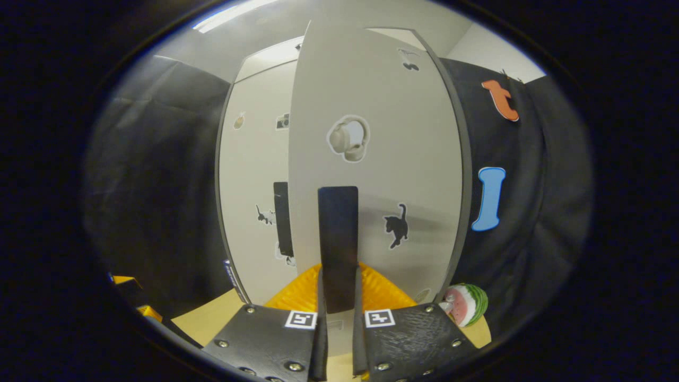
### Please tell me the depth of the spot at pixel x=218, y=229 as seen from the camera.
I'd estimate 37.1 cm.

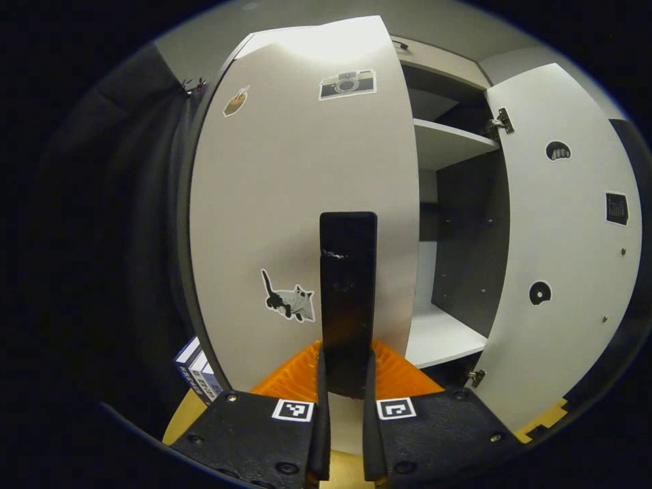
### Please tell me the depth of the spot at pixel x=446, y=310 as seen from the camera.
I'd estimate 49.3 cm.

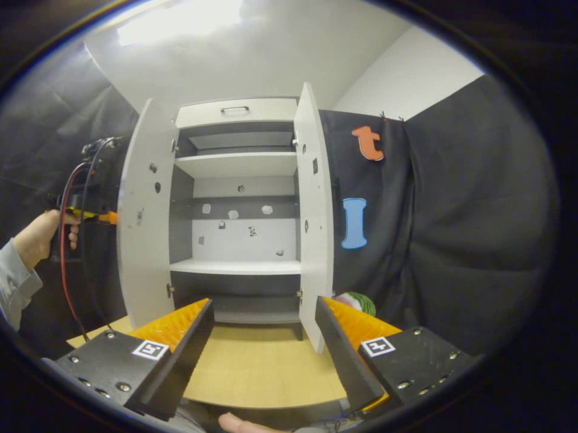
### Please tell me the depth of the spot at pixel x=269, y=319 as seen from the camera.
I'd estimate 67.6 cm.

